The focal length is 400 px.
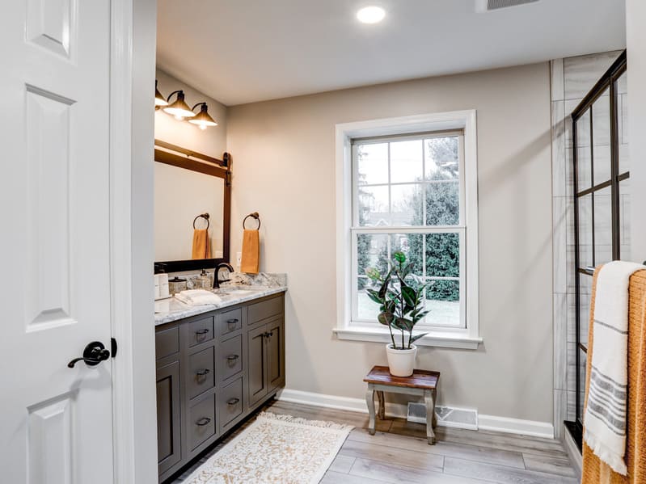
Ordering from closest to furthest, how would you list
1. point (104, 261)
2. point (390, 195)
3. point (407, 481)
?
point (104, 261) → point (407, 481) → point (390, 195)

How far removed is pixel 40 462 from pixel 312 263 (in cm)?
238

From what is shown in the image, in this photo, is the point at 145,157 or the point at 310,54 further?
the point at 310,54

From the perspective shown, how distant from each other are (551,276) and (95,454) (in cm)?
276

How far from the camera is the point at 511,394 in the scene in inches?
112

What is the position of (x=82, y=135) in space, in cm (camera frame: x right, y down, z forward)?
(-72, -32, 118)

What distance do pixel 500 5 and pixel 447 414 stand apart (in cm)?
259

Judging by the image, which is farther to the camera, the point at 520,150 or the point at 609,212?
the point at 520,150

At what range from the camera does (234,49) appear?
253cm

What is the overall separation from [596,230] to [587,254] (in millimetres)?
184

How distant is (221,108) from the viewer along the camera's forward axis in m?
3.47

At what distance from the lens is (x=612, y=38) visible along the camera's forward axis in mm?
2461

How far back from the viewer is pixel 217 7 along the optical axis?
6.82 ft

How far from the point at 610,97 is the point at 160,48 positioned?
2.53m

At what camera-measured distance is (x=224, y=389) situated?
8.39ft

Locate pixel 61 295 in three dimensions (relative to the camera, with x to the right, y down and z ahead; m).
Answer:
(-0.74, 0.15, 1.12)

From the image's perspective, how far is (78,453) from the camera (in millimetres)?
1157

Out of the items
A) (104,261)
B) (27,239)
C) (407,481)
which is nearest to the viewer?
(27,239)

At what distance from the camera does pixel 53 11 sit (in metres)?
1.11

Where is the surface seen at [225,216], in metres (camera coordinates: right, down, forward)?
(-0.85, -0.22, 3.44)

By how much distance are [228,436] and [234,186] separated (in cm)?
198

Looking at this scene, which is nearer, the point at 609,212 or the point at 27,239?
the point at 27,239

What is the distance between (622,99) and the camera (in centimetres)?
233
